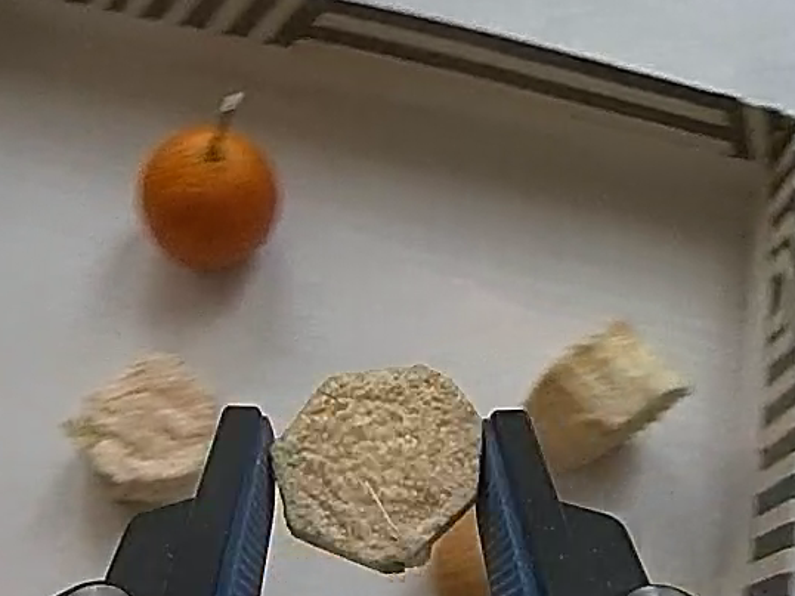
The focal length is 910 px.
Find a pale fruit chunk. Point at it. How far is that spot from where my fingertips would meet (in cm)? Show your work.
Where the fingertips would meet: at (369, 461), depth ~ 13.1 cm
Pale fruit chunk: at (606, 389), depth ~ 17.4 cm
Forward = object depth - fingertip depth = 17.4 - 13.1 = 4.3 cm
Right of the fingertips ~ 4.7 cm
Down from the fingertips ~ -0.2 cm
Straight-line distance = sqrt(forward**2 + right**2 + down**2) = sqrt(4.3**2 + 4.7**2 + (-0.2)**2) = 6.4 cm
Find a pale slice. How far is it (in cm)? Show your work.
Location: (377, 462)
Opposite edges: (304, 406), (455, 519)
Size in pixels = sqrt((455 - 304)**2 + (519 - 406)**2) = 189 px
True size ~ 2.5 cm
Depth = focal length * true size / size in pixels = 910 * 2.5 / 189 = 12.0 cm
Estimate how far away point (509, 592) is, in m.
0.09
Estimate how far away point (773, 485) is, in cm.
16.7
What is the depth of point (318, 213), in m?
0.22
